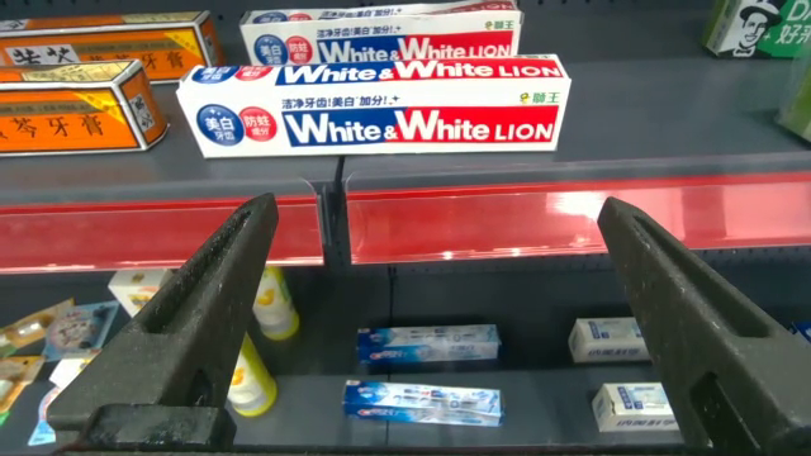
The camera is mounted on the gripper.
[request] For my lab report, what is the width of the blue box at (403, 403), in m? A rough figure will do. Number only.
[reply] 0.05
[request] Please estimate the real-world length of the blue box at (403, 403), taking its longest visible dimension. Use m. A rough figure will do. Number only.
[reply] 0.20
